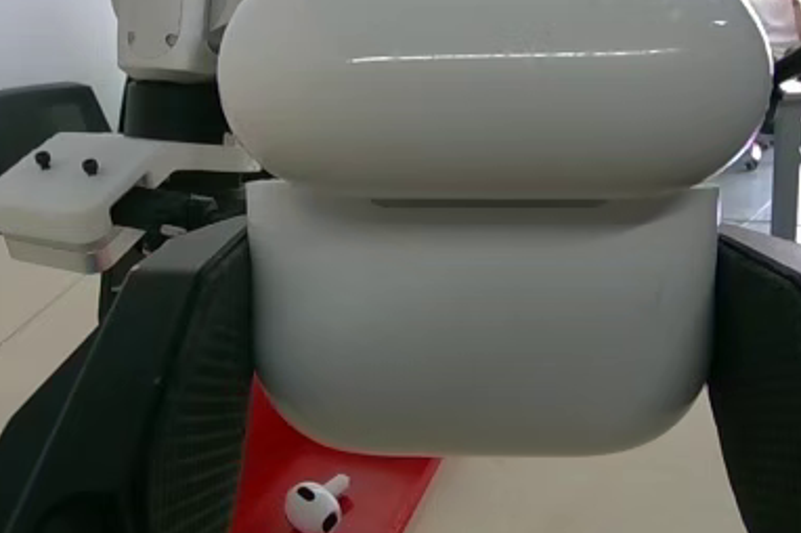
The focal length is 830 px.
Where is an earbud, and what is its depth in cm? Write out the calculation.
Pixel: (311, 504)
Endpoints: (288, 496), (339, 508)
Size in pixels = √((339 - 288)² + (508 - 496)²) = 52 px
Physical size ≈ 1.8 cm
Depth = focal length · physical size / size in pixels = 830 · 1.8 / 52 = 28.7 cm
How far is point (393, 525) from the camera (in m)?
0.300
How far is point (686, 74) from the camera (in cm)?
7.7
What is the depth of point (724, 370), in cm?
9.1
